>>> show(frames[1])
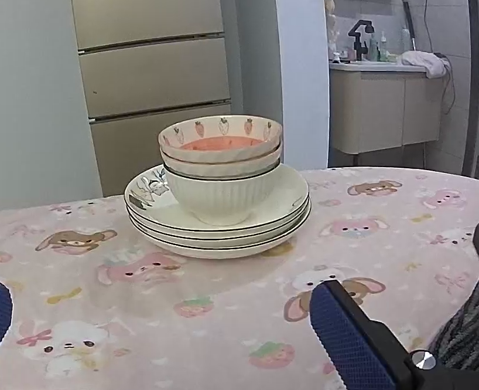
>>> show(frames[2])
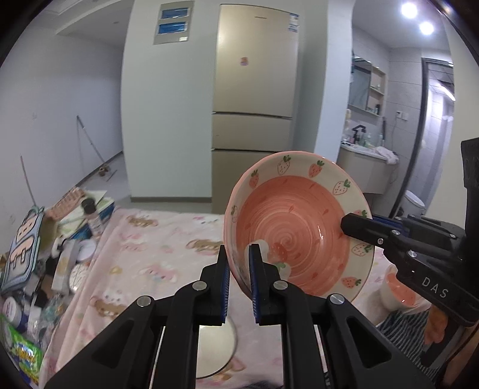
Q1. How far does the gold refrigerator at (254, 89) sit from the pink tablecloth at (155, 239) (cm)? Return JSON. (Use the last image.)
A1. {"answer_cm": 103.5}

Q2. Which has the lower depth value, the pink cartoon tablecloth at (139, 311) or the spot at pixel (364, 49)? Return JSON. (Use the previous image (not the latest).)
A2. {"answer": "pink cartoon tablecloth at (139, 311)"}

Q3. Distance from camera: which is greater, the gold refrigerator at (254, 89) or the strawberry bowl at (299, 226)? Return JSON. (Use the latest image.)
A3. {"answer": "gold refrigerator"}

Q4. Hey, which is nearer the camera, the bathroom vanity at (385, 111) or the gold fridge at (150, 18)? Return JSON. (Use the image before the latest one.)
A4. {"answer": "gold fridge"}

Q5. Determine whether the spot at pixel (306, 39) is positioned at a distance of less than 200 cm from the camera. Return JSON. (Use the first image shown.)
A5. {"answer": true}

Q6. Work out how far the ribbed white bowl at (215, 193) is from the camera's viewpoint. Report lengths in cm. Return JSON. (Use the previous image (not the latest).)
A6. {"answer_cm": 32.7}

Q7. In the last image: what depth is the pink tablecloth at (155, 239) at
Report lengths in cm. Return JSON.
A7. {"answer_cm": 39.8}

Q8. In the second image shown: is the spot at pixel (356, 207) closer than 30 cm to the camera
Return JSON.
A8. {"answer": true}

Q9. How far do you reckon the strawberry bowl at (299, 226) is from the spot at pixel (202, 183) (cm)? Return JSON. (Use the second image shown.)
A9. {"answer_cm": 177.3}

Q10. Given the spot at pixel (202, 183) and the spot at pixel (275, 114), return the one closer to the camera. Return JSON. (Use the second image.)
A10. {"answer": "spot at pixel (275, 114)"}

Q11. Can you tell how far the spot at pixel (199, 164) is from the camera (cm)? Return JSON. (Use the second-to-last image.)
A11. {"answer_cm": 31.2}

